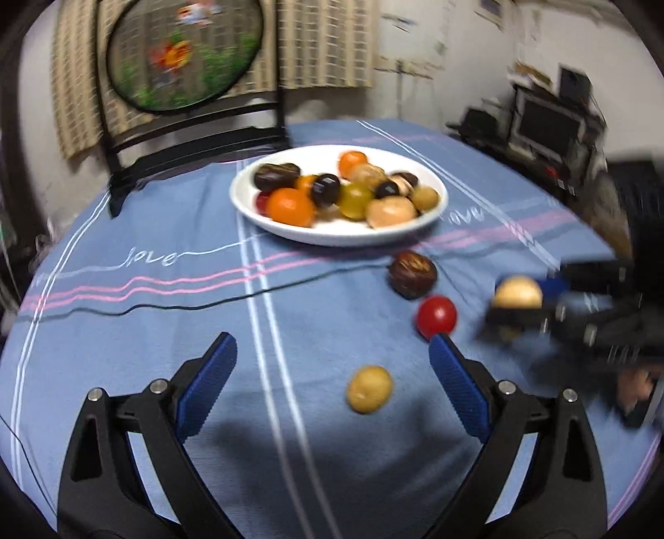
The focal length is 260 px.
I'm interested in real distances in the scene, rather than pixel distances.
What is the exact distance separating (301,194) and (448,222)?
170 millimetres

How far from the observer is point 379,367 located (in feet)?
0.441

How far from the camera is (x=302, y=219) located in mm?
233

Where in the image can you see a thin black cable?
[166,306]

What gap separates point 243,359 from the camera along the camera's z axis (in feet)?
0.506

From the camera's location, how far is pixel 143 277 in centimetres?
20.0

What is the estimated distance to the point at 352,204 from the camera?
246mm

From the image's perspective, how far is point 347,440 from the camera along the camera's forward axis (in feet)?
0.374

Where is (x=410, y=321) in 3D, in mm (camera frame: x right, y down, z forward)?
(57, 43, 178)

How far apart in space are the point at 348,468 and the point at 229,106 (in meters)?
1.155

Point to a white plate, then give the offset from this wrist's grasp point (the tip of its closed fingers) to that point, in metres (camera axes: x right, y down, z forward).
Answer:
(340, 238), offset (0.007, -0.054, 0.073)

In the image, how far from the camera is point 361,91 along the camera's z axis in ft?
3.204

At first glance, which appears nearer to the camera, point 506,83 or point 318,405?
point 318,405

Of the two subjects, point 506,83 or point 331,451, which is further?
point 506,83

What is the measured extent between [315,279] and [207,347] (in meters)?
0.101

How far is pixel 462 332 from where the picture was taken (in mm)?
167

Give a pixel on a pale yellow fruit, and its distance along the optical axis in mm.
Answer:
[518,292], 125 mm

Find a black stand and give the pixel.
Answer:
(187,54)

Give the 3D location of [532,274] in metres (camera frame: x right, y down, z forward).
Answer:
(0.207, 0.012, 0.204)

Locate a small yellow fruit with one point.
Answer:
(369, 389)

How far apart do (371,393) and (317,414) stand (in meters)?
0.034
